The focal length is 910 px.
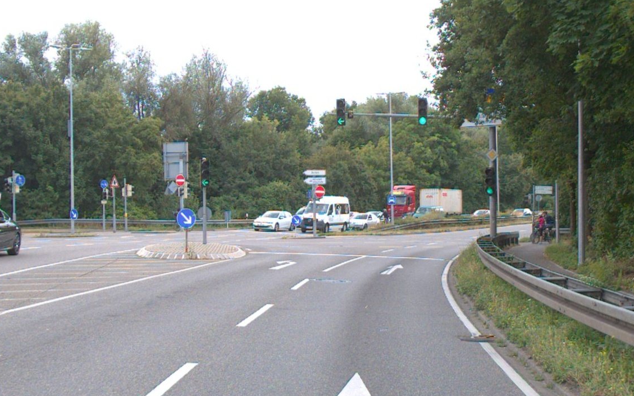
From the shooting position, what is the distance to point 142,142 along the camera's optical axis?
79530 millimetres

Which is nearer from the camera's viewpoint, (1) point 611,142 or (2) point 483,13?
(2) point 483,13

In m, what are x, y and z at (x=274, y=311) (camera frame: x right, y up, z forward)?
(-0.68, -1.71, 14.33)

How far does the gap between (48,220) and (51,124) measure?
24.4ft

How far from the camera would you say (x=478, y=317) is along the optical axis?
14.5 m

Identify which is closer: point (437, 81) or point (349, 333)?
point (349, 333)

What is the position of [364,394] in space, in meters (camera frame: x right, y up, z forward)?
(0.40, -1.59, 7.65)

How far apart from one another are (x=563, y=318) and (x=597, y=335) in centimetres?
173

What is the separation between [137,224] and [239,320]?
65.3m

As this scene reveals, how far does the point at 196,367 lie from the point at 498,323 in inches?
221

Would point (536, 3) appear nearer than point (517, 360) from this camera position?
No

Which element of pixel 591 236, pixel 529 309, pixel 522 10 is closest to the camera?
pixel 529 309

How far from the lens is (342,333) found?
38.4ft

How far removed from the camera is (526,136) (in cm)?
3926

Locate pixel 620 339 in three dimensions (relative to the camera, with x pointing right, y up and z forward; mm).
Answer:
(3001, -1330, 8879)

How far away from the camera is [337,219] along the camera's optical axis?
68.6 m

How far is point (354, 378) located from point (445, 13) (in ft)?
33.7

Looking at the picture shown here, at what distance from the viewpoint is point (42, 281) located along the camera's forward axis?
759 inches

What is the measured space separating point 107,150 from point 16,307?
64721mm

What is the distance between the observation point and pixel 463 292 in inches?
728

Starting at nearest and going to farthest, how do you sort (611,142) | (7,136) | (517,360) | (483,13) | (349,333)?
(517,360)
(349,333)
(483,13)
(611,142)
(7,136)

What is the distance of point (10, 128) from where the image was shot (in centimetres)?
7197

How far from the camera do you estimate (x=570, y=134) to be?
96.4ft
